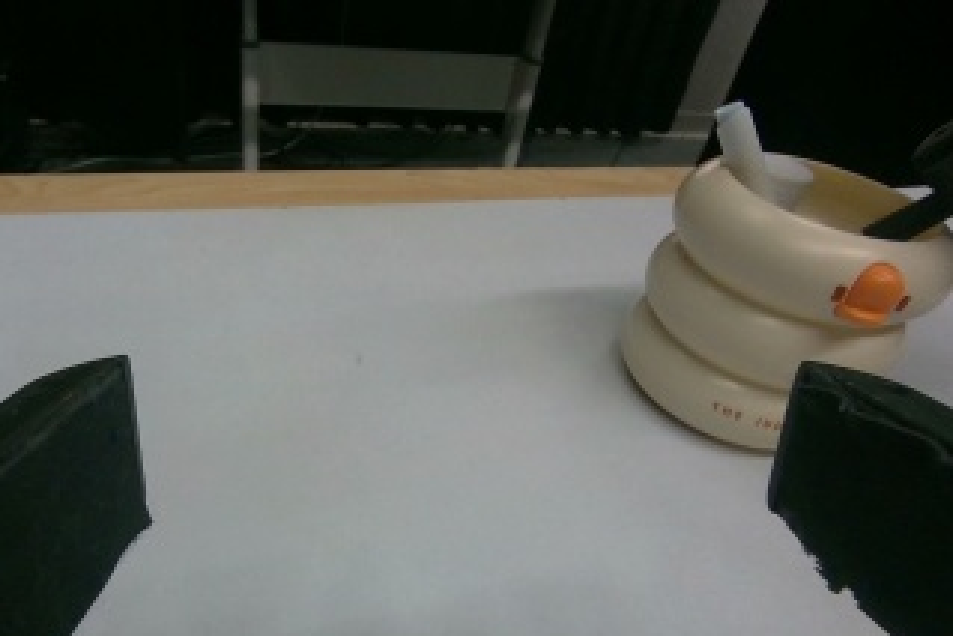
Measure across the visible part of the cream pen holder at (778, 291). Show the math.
Actual size ≈ 12.8 cm
Edges: (732, 441), (843, 170)
Size in pixels = √((843 - 732)² + (441 - 170)²) = 293 px
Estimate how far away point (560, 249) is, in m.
0.398
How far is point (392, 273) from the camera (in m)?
0.350
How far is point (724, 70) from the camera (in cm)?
242.4
